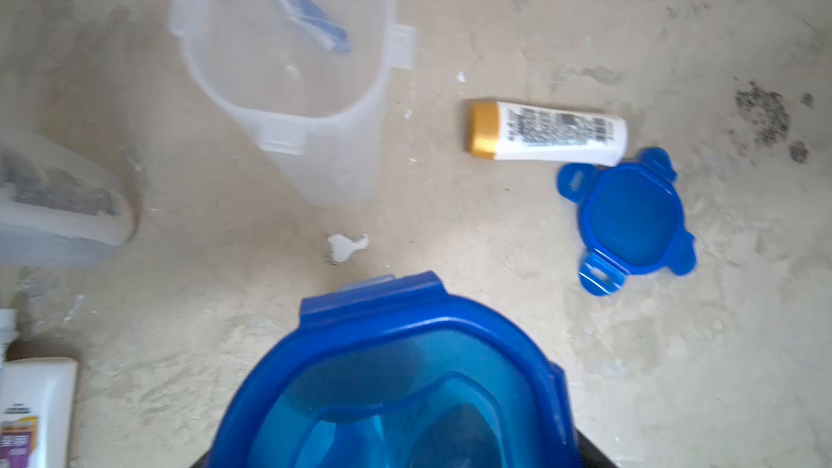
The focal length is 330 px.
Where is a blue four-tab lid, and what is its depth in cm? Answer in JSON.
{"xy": [636, 237], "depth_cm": 26.4}
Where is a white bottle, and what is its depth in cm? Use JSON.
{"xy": [510, 130], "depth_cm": 24.6}
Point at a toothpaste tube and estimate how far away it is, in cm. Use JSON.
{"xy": [303, 11], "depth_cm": 25.6}
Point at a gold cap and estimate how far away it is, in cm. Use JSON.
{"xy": [484, 110], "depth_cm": 24.9}
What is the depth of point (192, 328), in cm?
23.9
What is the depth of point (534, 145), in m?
0.247
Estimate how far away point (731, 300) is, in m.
0.272
